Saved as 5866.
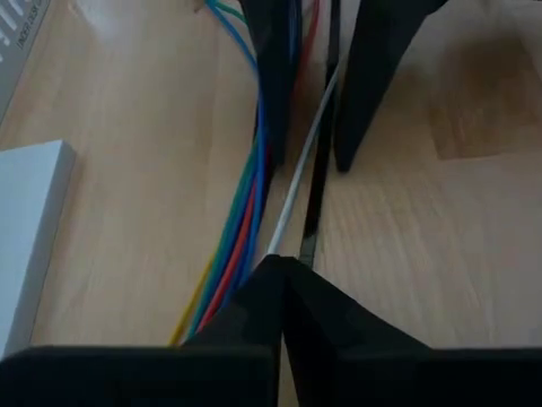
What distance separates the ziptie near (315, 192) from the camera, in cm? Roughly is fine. 13
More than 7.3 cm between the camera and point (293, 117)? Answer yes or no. yes
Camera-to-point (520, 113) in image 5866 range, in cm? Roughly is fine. 13
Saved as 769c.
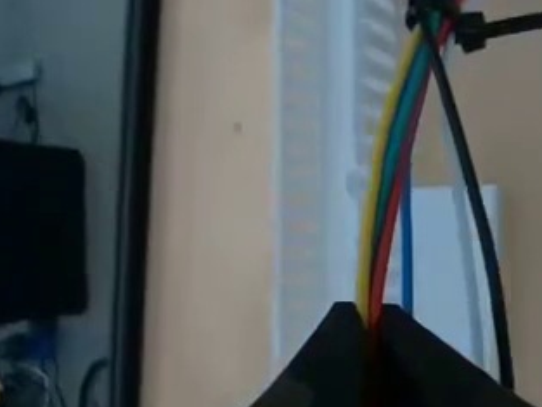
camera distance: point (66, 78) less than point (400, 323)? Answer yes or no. no
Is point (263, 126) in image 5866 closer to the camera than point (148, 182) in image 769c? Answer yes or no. yes
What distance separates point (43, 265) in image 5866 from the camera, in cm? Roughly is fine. 13
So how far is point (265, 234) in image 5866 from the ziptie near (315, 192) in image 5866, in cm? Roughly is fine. 2
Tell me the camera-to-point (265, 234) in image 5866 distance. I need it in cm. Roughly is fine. 13
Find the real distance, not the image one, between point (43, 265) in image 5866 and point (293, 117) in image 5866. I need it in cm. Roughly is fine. 11
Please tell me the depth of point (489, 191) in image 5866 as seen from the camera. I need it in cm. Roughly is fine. 12
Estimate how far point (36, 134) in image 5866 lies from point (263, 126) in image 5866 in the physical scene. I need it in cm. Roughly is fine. 12
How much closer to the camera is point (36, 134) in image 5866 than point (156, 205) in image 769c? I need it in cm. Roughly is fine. 26
